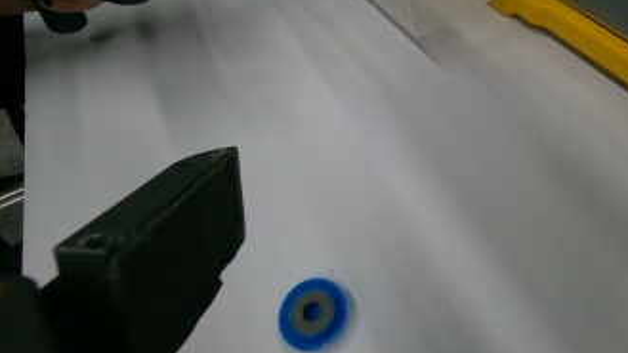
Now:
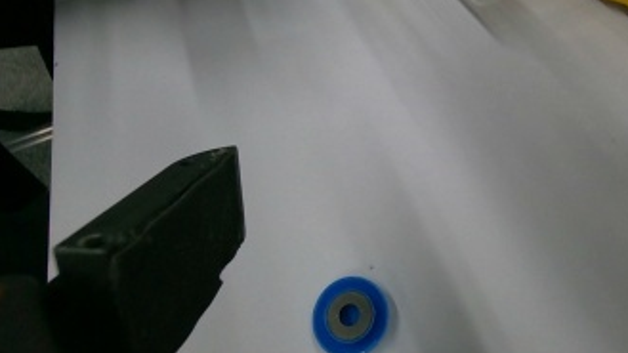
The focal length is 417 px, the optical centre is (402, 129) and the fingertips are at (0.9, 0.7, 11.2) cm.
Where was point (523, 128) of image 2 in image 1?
[465, 139]
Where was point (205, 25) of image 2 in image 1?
[173, 70]
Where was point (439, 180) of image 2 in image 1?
[393, 189]
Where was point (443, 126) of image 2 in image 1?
[394, 142]
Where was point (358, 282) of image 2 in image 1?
[320, 283]
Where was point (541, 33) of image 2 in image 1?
[476, 56]
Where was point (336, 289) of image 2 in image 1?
[300, 289]
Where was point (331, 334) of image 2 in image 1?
[295, 330]
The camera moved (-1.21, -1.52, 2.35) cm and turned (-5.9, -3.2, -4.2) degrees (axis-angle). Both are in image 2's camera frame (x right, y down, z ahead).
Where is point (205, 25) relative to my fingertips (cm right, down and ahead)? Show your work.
Match in image 1: (173, 70)
Lens distortion: small
Corrected for the turn = (173, 70) rotated by (5.9, 3.2, 4.2) degrees = (204, 12)
Parallax in y = 12 - 25 = -13 px
Pixels from centre = 12 - 129 = -117 px
Depth = (focal length · move down - pixels from centre · move ahead) / parallax = (417 · (-1.52) - (-117) · 2.35) / (-13) = (-633.84 - (-274.95)) / (-13) = -358.89 / (-13) = 27.6 cm
Right of the camera = (x - centre x) · depth / focal length = (205 - 402) · 27.6 / 417 = -13.0 cm
Down from the camera = (y - centre y) · depth / focal length = (25 - 129) · 27.6 / 417 = -6.9 cm
Offset = (right, down, depth) - fingertips = (-13.0, -6.9, 27.6) - (0.9, 0.7, 11.2) = (-13.9, -7.6, 16.4) cm
Is that point where the fingertips would close? no
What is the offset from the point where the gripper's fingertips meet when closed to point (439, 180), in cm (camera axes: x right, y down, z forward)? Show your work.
Match in image 1: (393, 189)
Lens distortion: small
Corrected for the turn = (393, 189) rotated by (5.9, 3.2, 4.2) degrees = (414, 146)
Parallax in y = 146 - 180 = -34 px
Pixels from centre = 146 - 129 = 17 px
Depth = (focal length · move down - pixels from centre · move ahead) / parallax = (417 · (-1.52) - 17 · 2.35) / (-34) = (-633.84 - 39.95) / (-34) = -673.79 / (-34) = 19.8 cm
Right of the camera = (x - centre x) · depth / focal length = (439 - 402) · 19.8 / 417 = 1.8 cm
Down from the camera = (y - centre y) · depth / focal length = (180 - 129) · 19.8 / 417 = 2.4 cm
Offset = (right, down, depth) - fingertips = (1.8, 2.4, 19.8) - (0.9, 0.7, 11.2) = (0.9, 1.7, 8.6) cm
Is that point where the fingertips would close? no
